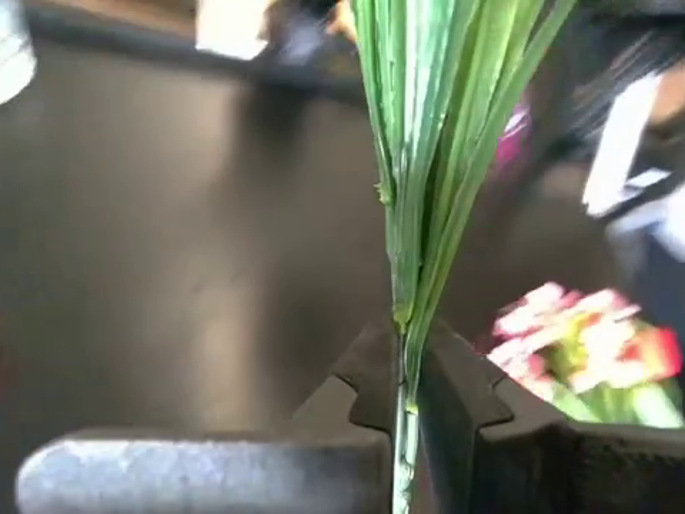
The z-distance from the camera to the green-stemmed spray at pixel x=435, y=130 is 3 in.
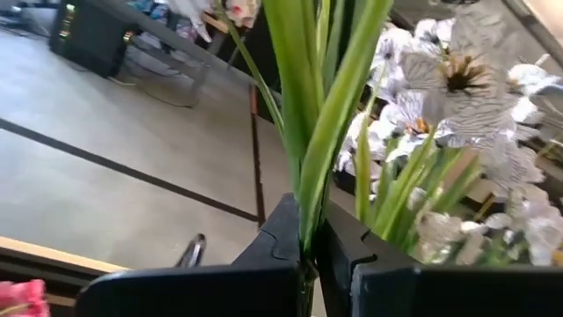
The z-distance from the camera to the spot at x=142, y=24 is 94 in.
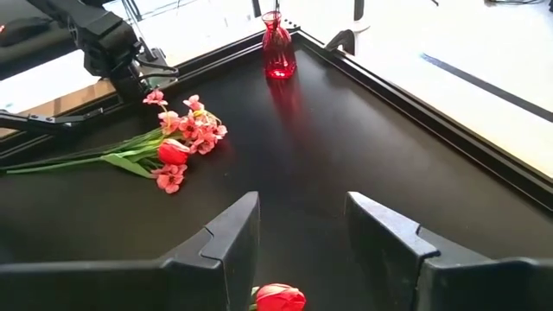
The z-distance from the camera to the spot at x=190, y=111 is 18 in.
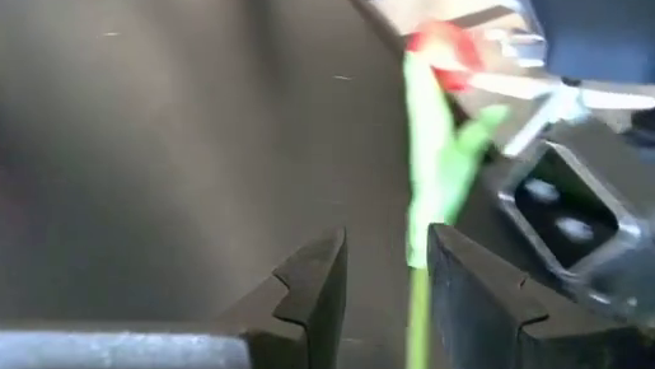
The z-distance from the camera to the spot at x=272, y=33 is 10 in.
